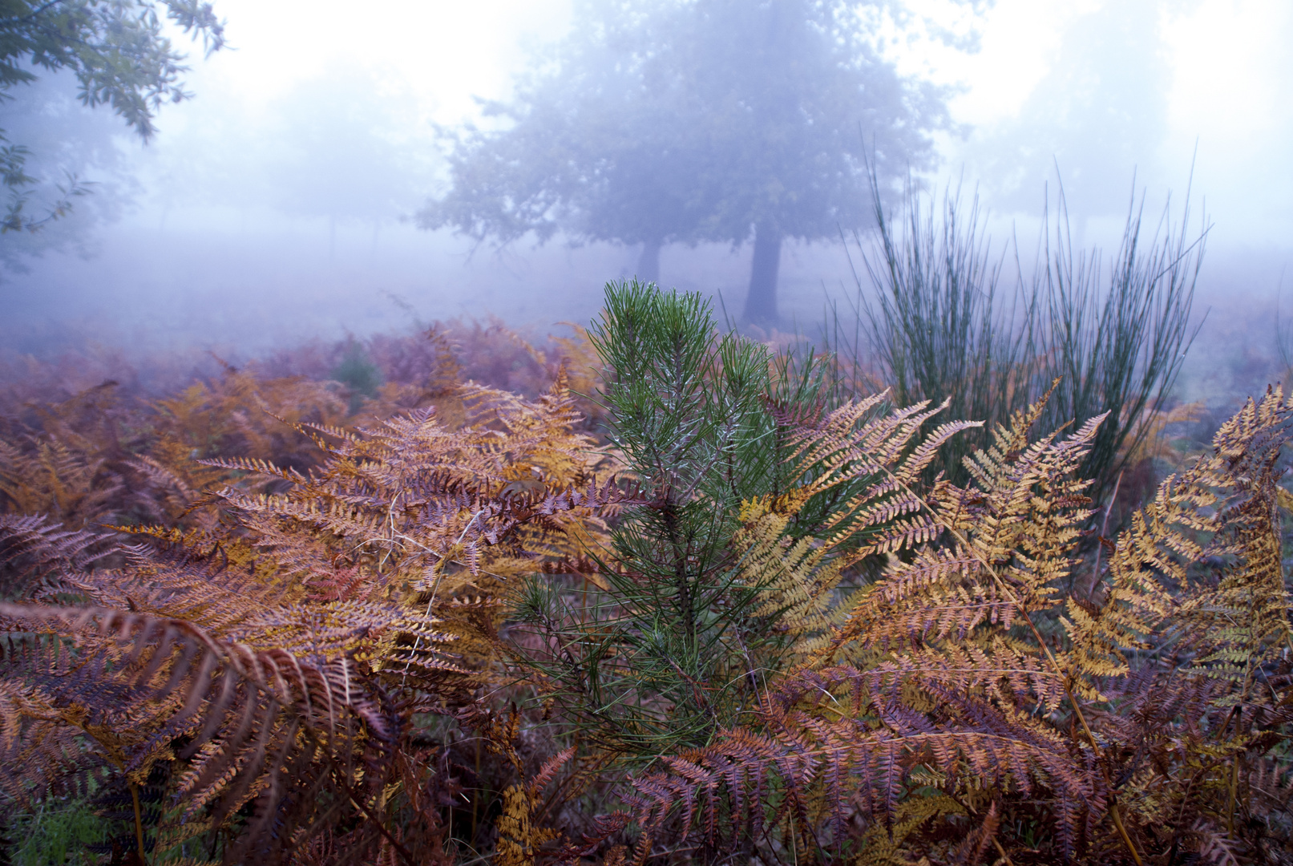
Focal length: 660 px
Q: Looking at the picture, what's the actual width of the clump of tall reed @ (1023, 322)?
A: 1.19 meters
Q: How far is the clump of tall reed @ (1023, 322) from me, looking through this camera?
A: 2.53 meters
